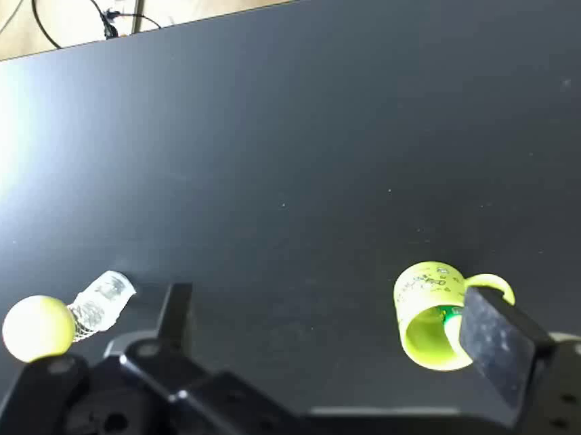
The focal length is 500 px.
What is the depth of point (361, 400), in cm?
69.2
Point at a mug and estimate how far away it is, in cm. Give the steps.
Location: (427, 288)
Edges: (436, 370), (459, 272)
Apparent span = sqrt((459 - 436)^2 + (370 - 272)^2) = 101 px
Physical span ≈ 11.4 cm
Depth = focal length * physical span / apparent span = 500 * 11.4 / 101 = 56.4 cm
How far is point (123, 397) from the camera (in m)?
0.111
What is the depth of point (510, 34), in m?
0.480
